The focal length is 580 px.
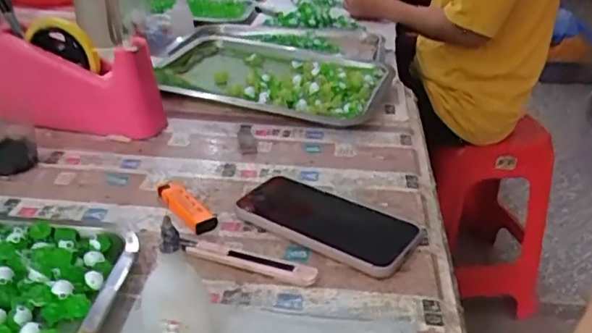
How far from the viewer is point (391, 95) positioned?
0.79m

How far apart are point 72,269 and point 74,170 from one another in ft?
0.65

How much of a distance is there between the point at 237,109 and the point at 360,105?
0.16m

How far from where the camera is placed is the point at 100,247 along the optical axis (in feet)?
1.56

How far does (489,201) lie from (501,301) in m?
0.42

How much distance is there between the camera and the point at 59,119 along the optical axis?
0.73 metres

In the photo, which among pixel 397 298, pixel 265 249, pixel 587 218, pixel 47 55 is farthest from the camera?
pixel 587 218

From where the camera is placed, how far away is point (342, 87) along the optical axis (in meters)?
0.77

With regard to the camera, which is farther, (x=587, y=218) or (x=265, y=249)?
(x=587, y=218)

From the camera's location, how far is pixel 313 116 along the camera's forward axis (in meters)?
0.71

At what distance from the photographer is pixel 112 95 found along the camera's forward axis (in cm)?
67.0

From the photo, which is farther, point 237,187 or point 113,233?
point 237,187

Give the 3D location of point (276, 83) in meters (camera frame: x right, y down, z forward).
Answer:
(-0.027, -0.113, 0.782)

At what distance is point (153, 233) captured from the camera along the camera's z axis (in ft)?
1.71

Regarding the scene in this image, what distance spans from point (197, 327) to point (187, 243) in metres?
0.12

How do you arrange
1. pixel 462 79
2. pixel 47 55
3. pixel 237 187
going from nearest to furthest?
pixel 237 187 < pixel 47 55 < pixel 462 79

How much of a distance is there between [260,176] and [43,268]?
0.805ft

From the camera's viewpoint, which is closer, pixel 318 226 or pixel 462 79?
pixel 318 226

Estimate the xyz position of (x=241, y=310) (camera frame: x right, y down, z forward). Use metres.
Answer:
(-0.041, 0.107, 0.428)

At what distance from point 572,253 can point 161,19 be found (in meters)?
1.59

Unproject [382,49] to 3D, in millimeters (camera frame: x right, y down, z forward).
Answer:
(153, -206, 1016)

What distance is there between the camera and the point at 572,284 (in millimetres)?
1707

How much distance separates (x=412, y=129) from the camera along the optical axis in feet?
2.38
